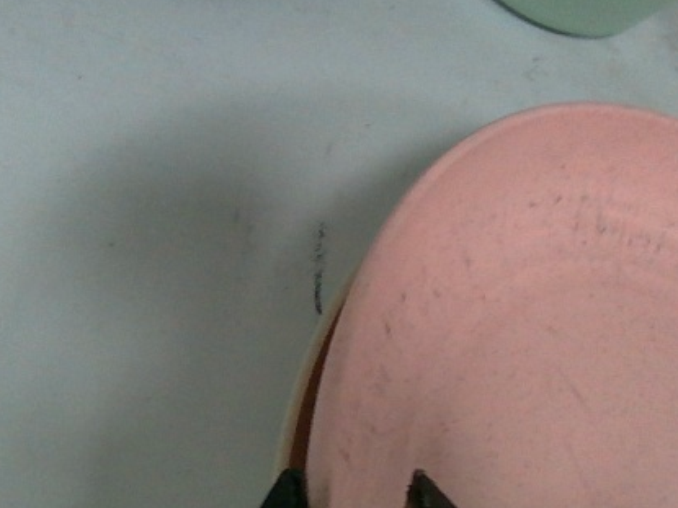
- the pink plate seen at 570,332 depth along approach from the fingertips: 2.8 inches
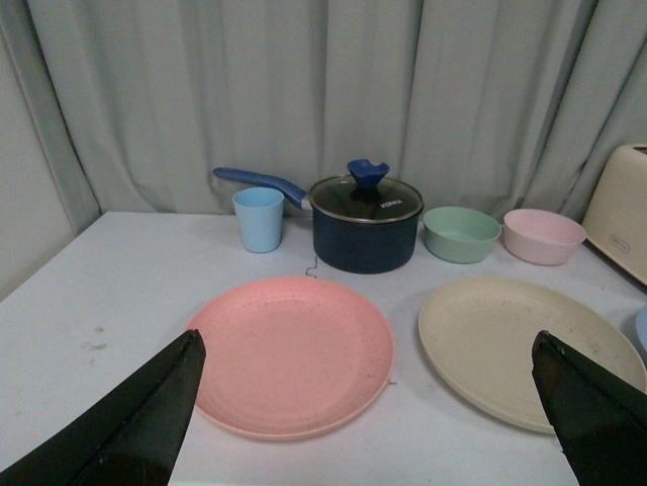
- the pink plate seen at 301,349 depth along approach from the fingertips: 10.1 inches
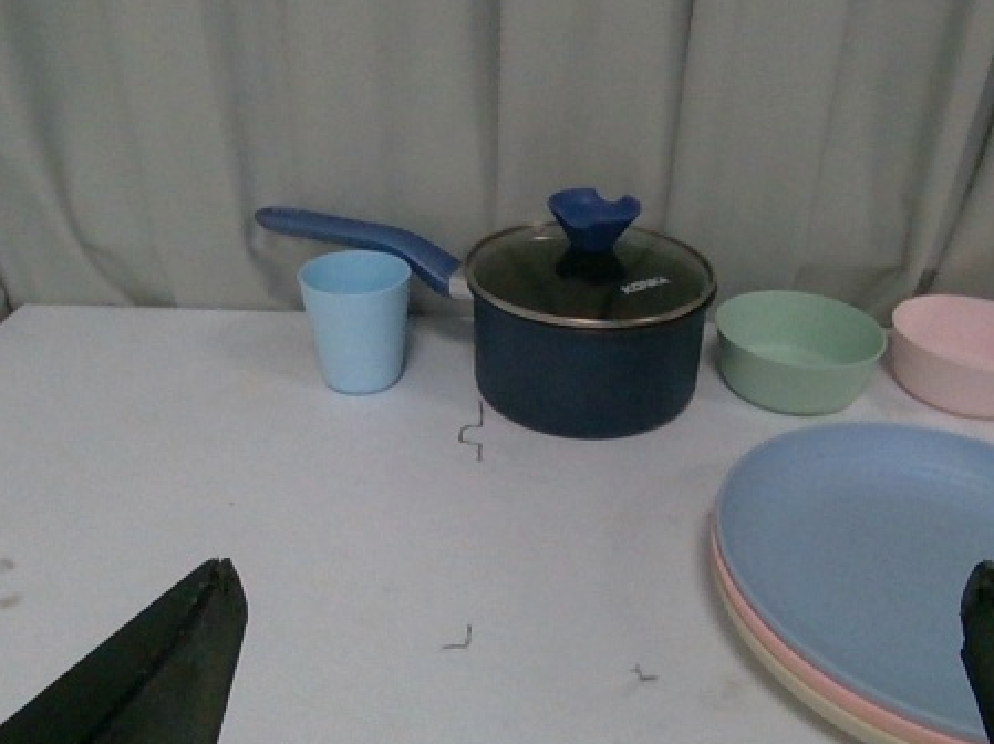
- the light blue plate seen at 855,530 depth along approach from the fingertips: 12.1 inches
